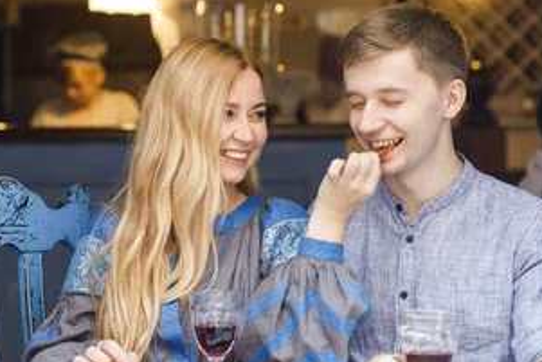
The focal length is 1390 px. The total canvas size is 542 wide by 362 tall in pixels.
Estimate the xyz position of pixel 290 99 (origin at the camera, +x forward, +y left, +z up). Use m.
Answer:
(5.16, -0.07, 0.30)

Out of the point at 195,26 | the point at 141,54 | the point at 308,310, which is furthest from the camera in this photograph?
the point at 141,54

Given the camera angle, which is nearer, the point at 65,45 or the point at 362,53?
the point at 362,53

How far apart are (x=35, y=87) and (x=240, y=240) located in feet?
16.3

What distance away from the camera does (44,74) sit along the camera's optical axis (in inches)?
265

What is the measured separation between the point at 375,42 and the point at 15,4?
5104mm

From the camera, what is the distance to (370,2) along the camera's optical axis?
22.4 feet

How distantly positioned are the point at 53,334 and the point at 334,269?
402mm

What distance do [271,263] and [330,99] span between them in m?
4.24

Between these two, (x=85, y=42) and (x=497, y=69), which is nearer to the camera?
(x=85, y=42)

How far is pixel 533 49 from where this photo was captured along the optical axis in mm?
6806

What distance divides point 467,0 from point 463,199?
16.5 ft

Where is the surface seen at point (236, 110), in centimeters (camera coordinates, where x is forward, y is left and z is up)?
(200, 5, 10)

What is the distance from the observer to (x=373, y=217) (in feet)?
6.53

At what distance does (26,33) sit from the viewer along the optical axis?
6.75 m

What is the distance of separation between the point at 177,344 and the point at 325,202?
30 cm

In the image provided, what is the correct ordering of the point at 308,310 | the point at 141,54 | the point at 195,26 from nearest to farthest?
the point at 308,310, the point at 195,26, the point at 141,54

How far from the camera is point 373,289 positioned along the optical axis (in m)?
1.94

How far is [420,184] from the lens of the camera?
76.4 inches

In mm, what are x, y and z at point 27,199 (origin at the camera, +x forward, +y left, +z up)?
(2051, 359, -27)

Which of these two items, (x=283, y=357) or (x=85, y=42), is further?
(x=85, y=42)

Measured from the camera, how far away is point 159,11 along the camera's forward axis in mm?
4992

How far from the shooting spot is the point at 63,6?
22.3 feet
